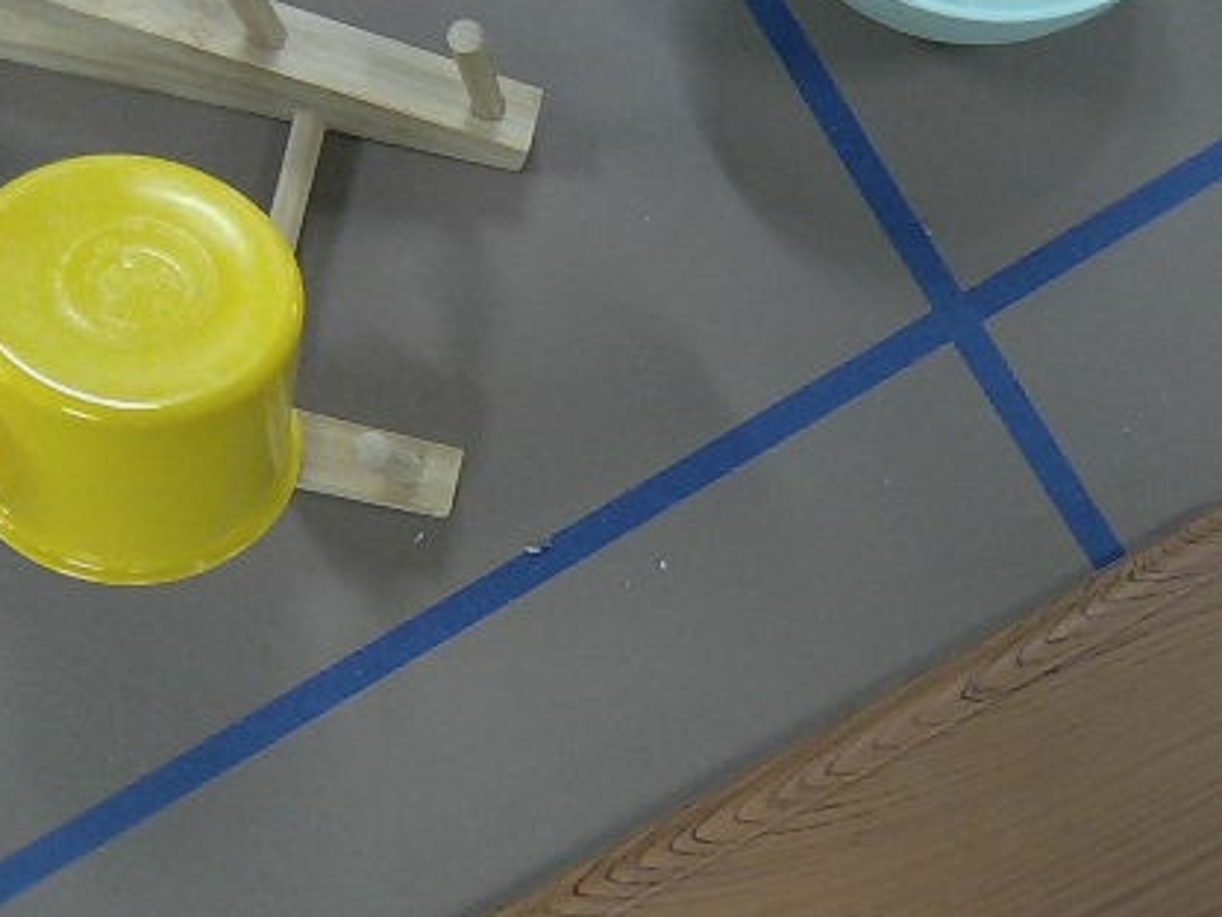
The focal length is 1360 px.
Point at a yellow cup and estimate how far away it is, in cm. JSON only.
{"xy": [116, 383], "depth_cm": 26.0}
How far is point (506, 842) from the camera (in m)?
0.362
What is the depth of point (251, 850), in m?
0.360
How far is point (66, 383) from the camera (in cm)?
25.7
